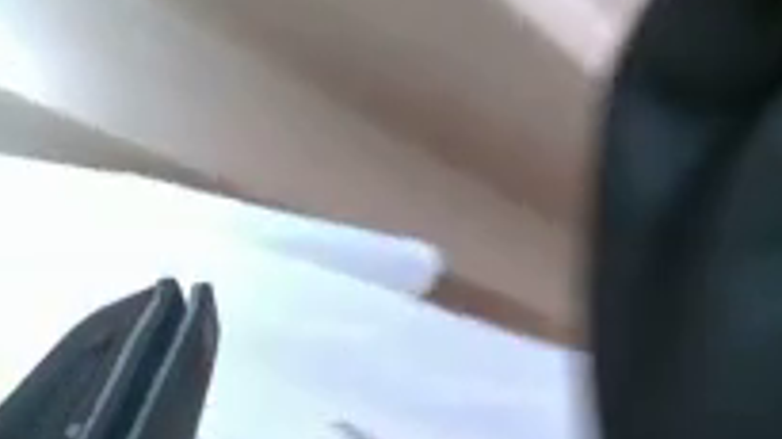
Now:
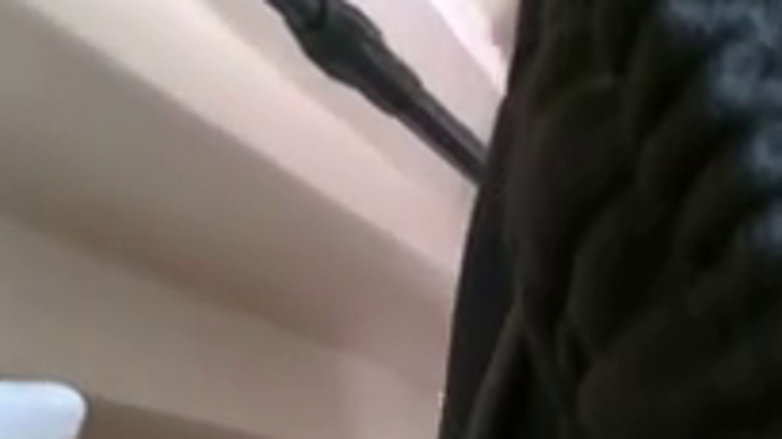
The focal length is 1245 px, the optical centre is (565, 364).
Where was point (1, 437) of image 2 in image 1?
[370, 278]
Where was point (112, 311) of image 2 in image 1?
[445, 194]
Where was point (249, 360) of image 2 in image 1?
[557, 255]
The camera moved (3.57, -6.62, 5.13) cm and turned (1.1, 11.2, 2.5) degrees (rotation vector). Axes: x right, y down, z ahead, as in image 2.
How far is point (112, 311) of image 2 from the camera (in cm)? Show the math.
In image 1: (445, 194)
Lens distortion: small
With the camera's turn undone = (445, 194) rotated by (-1.1, -11.2, -2.5) degrees = (185, 223)
Parallax in y = 223 - 311 = -88 px
Pixels from centre = 223 - 364 = -141 px
Depth = (focal length * move down - pixels from centre * move ahead) / parallax = (1245 * (-6.62) - (-141) * 5.13) / (-88) = (-8241.9 - (-723.33)) / (-88) = -7518.57 / (-88) = 85.4 cm
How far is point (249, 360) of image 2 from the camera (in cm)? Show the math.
In image 1: (557, 255)
Lens distortion: small
With the camera's turn undone = (557, 255) rotated by (-1.1, -11.2, -2.5) degrees = (306, 283)
Parallax in y = 283 - 360 = -77 px
Pixels from centre = 283 - 364 = -81 px
Depth = (focal length * move down - pixels from centre * move ahead) / parallax = (1245 * (-6.62) - (-81) * 5.13) / (-77) = (-8241.9 - (-415.53)) / (-77) = -7826.37 / (-77) = 101.6 cm
